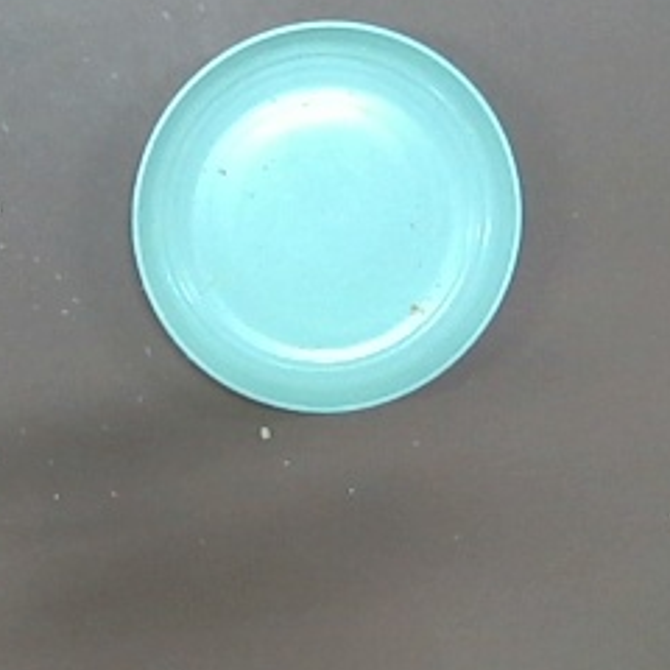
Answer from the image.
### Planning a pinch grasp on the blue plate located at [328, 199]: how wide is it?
20.0 centimeters

